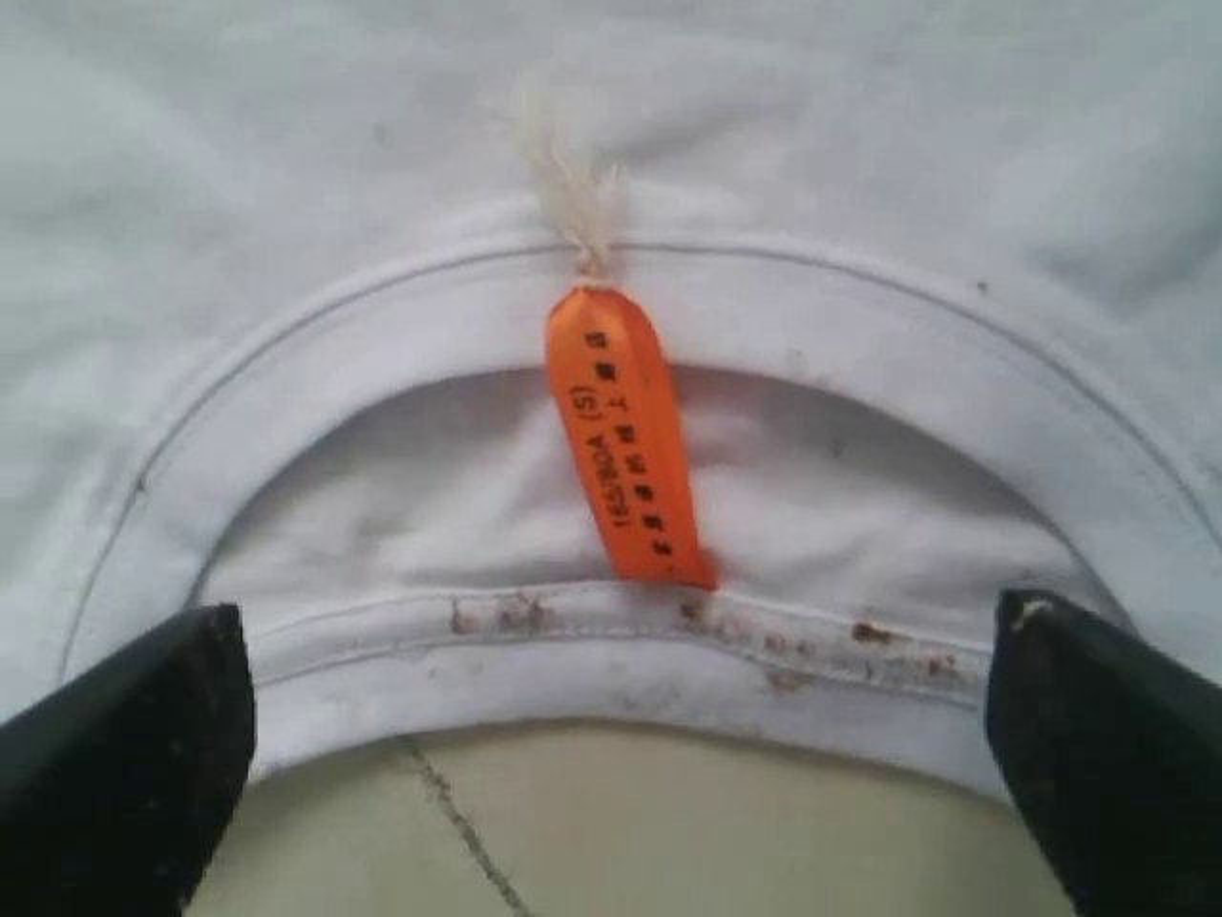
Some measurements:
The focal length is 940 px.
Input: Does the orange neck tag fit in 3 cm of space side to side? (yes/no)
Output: Yes.
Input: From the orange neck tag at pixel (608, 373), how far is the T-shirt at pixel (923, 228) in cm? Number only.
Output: 4.9
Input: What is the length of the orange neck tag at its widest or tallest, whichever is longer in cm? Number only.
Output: 4.9
